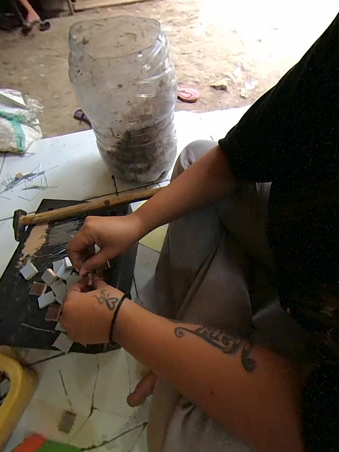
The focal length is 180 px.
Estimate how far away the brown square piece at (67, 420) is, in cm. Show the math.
Edges: (70, 411), (62, 432)
Actual size ~ 4.1 cm
Size in the image = sqrt((70 - 62)**2 + (432 - 411)**2) = 22 px
Depth = focal length * actual size / size in the image = 180 * 4.1 / 22 = 33.5 cm
